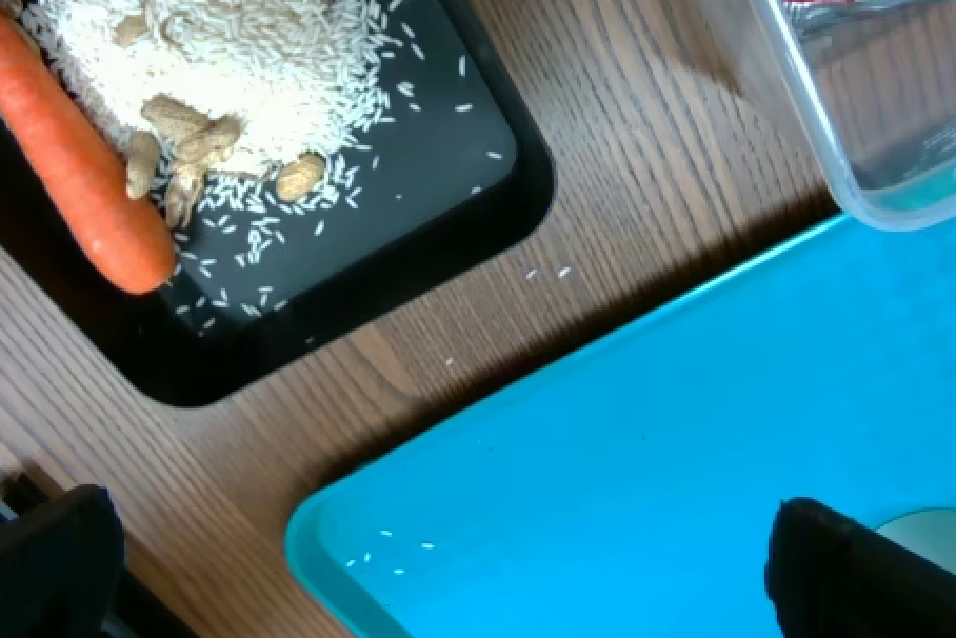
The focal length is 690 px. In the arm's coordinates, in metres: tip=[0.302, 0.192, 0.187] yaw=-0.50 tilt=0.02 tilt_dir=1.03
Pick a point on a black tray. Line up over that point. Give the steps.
Black tray: at (451, 203)
Spot straight below the gripper: (445, 158)
Offset right in the picture ~ 0.002 m
Offset up in the picture ~ -0.019 m
Picture right, in the arm's axes = (cos(yaw), sin(yaw)) = (cos(-0.50), sin(-0.50)) = (0.878, -0.479)
Picture up, in the arm's axes = (-sin(yaw), cos(yaw)) = (0.479, 0.878)
Move = offset right * picture right + offset up * picture up = 0.002 * (0.878, -0.479) + (-0.019) * (0.479, 0.878) = (-0.007, -0.018) m
New position = tip + move = (0.302, 0.192) + (-0.007, -0.018) = (0.295, 0.174) m
Distance to move = sqrt((-0.007)**2 + (-0.018)**2) = 0.019 m
Already lined up (within 0.02 m)? 0.019 < 0.02, so yes
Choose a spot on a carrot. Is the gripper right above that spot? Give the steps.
Carrot: at (123, 238)
Spot straight below the gripper: (445, 158)
Offset right in the picture ~ -0.122 m
Offset up in the picture ~ -0.025 m
Picture right, in the arm's axes = (cos(yaw), sin(yaw)) = (cos(-0.50), sin(-0.50)) = (0.878, -0.479)
Picture up, in the arm's axes = (-sin(yaw), cos(yaw)) = (0.479, 0.878)
Move = offset right * picture right + offset up * picture up = -0.122 * (0.878, -0.479) + (-0.025) * (0.479, 0.878) = (-0.119, 0.036) m
New position = tip + move = (0.302, 0.192) + (-0.119, 0.036) = (0.183, 0.228) m
Distance to move = sqrt((-0.119)**2 + 0.036**2) = 0.124 m
Lined up (within 0.02 m)? 0.124 >= 0.02, so no
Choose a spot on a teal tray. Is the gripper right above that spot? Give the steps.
Teal tray: at (877, 375)
Spot straight below the gripper: (445, 158)
Offset right in the picture ~ 0.199 m
Offset up in the picture ~ -0.099 m
Picture right, in the arm's axes = (cos(yaw), sin(yaw)) = (cos(-0.50), sin(-0.50)) = (0.878, -0.479)
Picture up, in the arm's axes = (-sin(yaw), cos(yaw)) = (0.479, 0.878)
Move = offset right * picture right + offset up * picture up = 0.199 * (0.878, -0.479) + (-0.099) * (0.479, 0.878) = (0.127, -0.182) m
New position = tip + move = (0.302, 0.192) + (0.127, -0.182) = (0.429, 0.010) m
Distance to move = sqrt(0.127**2 + (-0.182)**2) = 0.222 m
Lined up (within 0.02 m)? 0.222 >= 0.02, so no
